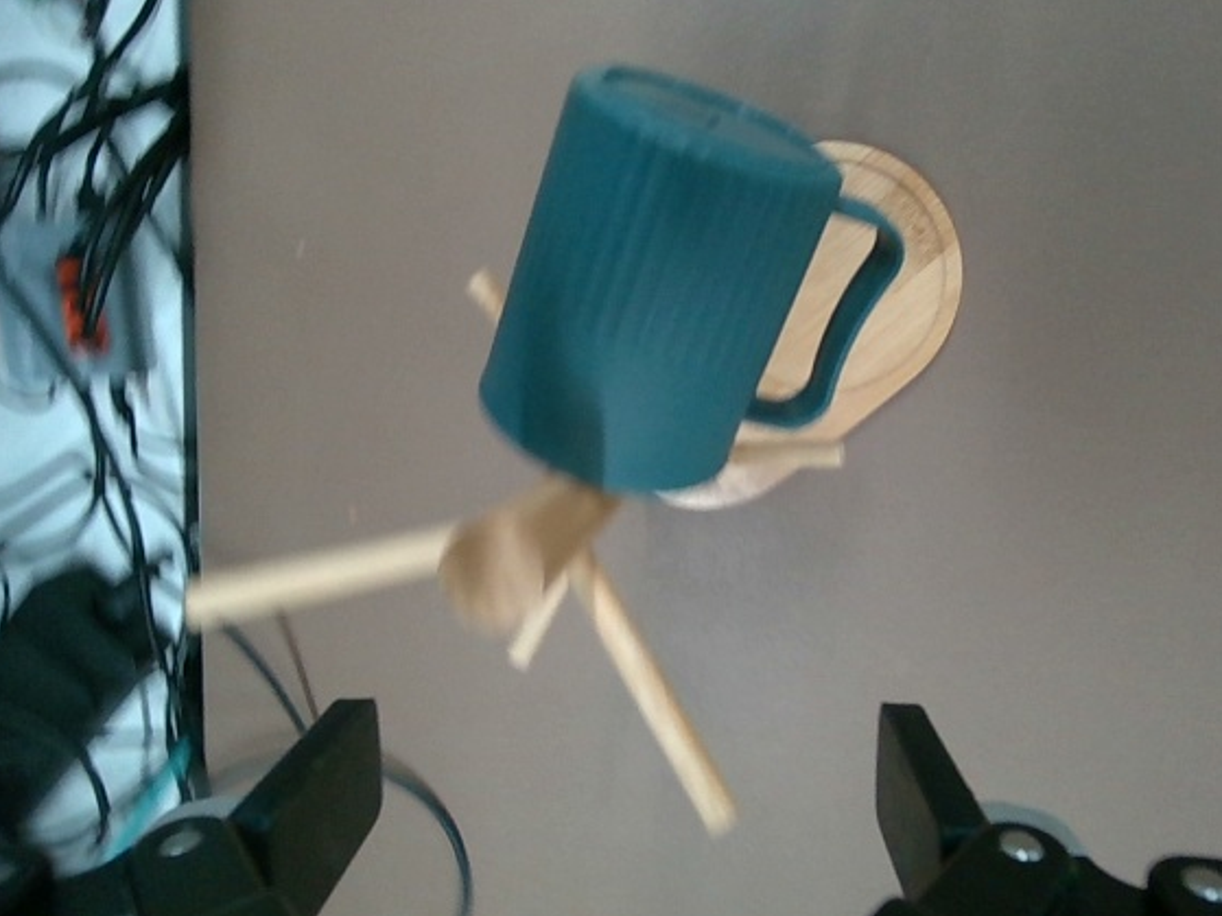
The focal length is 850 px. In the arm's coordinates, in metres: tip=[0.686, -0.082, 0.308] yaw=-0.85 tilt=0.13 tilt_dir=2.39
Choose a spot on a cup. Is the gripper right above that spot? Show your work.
Cup: at (685, 206)
Spot straight below the gripper: (734, 492)
Error right in the image ~ 0.008 m (as if seen from straight overhead; perspective puts the point's pixel left of the landing spot)
Error up in the image ~ 0.112 m
Image right, in the arm's axes = (cos(yaw), sin(yaw)) = (cos(-0.85), sin(-0.85)) = (0.660, -0.751)
Image up, in the arm's axes = (-sin(yaw), cos(yaw)) = (0.751, 0.660)
Move = error right * image right + error up * image up = 0.008 * (0.660, -0.751) + 0.112 * (0.751, 0.660) = (0.089, 0.068) m
Goal = tip + move = (0.686, -0.082) + (0.089, 0.068) = (0.775, -0.014) m
Length of the move = sqrt(0.089**2 + 0.068**2) = 0.112 m
Lined up (within 0.02 m)? 0.112 >= 0.02, so no
